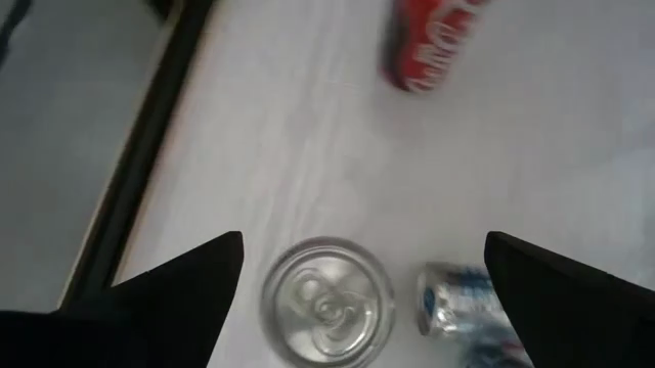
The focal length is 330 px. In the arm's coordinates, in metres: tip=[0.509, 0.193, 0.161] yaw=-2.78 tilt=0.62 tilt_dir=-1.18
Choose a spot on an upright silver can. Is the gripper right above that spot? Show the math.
Upright silver can: at (328, 300)
Going straight down, the gripper lands at: (356, 253)
Offset right in the picture: about -0.012 m
Offset up in the picture: about -0.020 m
Picture right, in the arm's axes = (cos(yaw), sin(yaw)) = (cos(-2.78), sin(-2.78)) = (-0.935, -0.354)
Picture up, in the arm's axes = (-sin(yaw), cos(yaw)) = (0.354, -0.935)
Move = offset right * picture right + offset up * picture up = -0.012 * (-0.935, -0.354) + (-0.020) * (0.354, -0.935) = (0.004, 0.023) m
Target = tip + move = (0.509, 0.193) + (0.004, 0.023) = (0.513, 0.216) m
Distance to move = sqrt(0.004^2 + 0.023^2) = 0.023 m
Lined up (within 0.02 m)? 0.023 >= 0.02, so no
